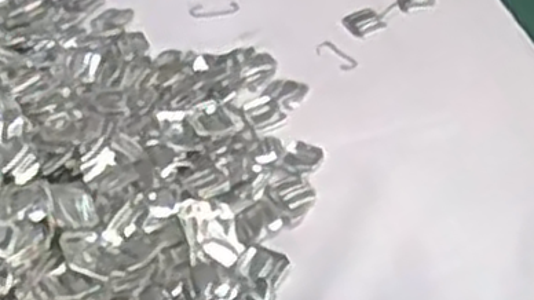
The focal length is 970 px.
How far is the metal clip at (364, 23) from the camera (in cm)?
84.0
